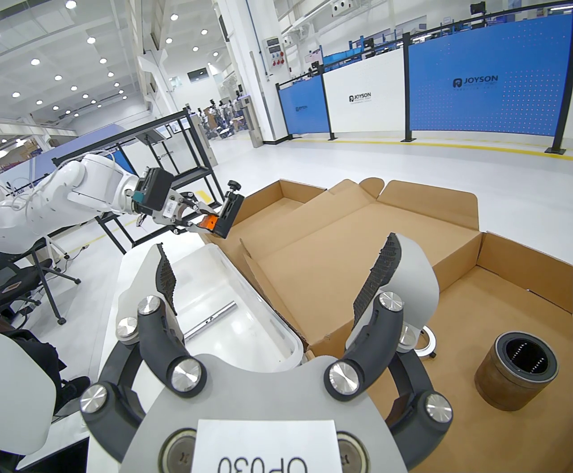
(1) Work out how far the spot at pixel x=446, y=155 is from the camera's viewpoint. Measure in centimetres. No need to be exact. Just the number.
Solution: 202
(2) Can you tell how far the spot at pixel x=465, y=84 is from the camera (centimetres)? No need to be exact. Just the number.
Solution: 192
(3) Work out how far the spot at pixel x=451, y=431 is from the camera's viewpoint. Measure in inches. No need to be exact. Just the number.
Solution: 8
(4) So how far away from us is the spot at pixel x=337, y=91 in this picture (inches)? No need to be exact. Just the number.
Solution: 121
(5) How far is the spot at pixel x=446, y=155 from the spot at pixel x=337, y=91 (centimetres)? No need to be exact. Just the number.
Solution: 186
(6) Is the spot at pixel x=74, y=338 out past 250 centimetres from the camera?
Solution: No
